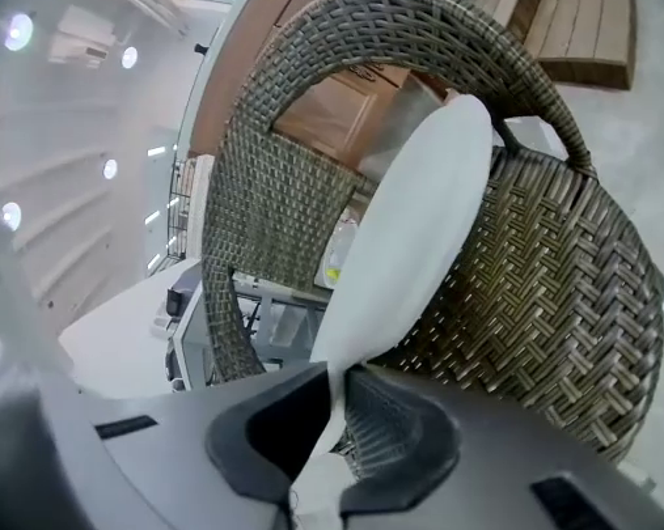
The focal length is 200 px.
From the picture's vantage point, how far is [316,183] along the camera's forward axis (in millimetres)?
329

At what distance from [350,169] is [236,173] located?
0.21 meters

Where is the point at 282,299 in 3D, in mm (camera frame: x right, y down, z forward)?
(-277, 188, 1073)

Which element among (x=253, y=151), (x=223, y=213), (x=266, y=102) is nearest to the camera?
(x=266, y=102)

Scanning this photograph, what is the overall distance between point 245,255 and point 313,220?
0.511 ft

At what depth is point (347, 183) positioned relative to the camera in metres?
0.33

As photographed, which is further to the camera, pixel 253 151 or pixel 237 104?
pixel 253 151

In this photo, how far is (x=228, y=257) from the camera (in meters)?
0.38

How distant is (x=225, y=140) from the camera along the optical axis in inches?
11.71

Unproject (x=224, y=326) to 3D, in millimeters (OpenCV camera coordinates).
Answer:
(-214, 120, 357)

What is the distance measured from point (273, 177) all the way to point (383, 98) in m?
0.29

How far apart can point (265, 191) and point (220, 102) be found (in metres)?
0.21

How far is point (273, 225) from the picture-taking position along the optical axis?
0.37m

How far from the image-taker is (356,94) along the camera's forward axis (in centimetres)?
33.5

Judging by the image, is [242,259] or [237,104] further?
[242,259]

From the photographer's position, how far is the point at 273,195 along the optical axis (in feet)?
1.13

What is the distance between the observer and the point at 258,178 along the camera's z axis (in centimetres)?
33.2

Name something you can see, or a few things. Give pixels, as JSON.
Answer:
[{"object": "wicker chair", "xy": [555, 292]}, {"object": "cushion", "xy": [411, 227]}]
